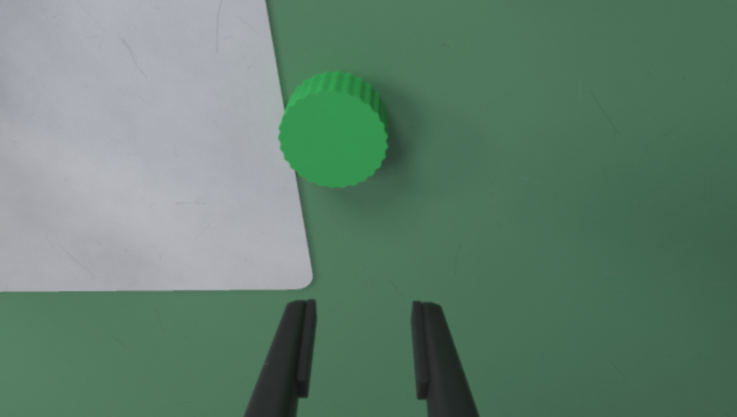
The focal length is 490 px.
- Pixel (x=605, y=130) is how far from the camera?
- 0.200 m
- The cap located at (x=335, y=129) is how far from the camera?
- 0.184 m
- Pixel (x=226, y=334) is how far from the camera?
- 0.290 m
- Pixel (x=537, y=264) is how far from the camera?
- 0.246 m
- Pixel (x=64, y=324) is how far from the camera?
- 0.291 m
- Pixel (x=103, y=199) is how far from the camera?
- 0.231 m
